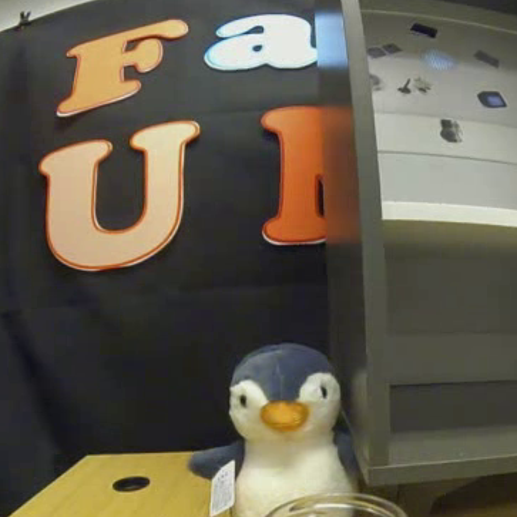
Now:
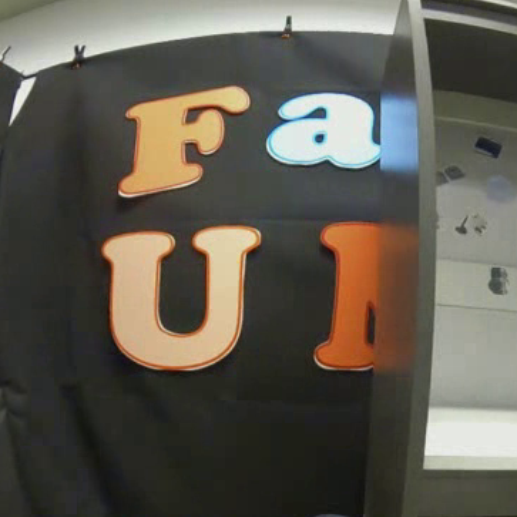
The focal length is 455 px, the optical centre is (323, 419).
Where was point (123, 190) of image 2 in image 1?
[61, 110]
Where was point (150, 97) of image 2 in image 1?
[91, 38]
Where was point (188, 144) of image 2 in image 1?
[127, 66]
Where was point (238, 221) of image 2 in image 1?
[176, 118]
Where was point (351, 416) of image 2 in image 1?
[307, 295]
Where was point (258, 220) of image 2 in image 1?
[197, 115]
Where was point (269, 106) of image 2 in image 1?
[207, 29]
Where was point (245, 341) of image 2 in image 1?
[188, 225]
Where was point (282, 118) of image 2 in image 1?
[220, 37]
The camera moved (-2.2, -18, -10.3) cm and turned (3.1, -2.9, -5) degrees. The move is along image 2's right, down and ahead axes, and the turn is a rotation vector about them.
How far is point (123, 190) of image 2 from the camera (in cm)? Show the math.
Match in image 1: (61, 110)
Lens distortion: too large to triangulate
Depth by eye ≈ 78.0 cm
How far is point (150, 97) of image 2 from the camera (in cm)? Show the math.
Match in image 1: (91, 38)
Lens distortion: too large to triangulate
Depth by eye ≈ 74.9 cm
